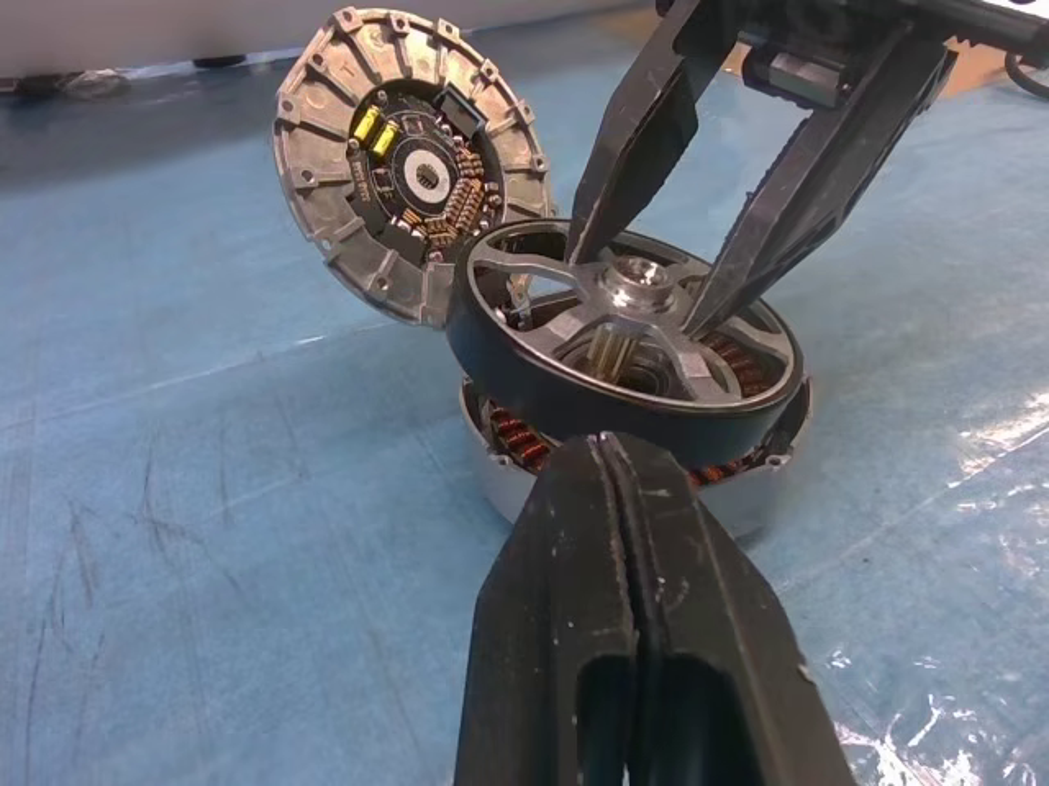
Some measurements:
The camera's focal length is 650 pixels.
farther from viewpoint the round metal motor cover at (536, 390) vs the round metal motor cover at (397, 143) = The round metal motor cover at (397, 143).
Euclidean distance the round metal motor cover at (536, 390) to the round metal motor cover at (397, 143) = 11 centimeters.
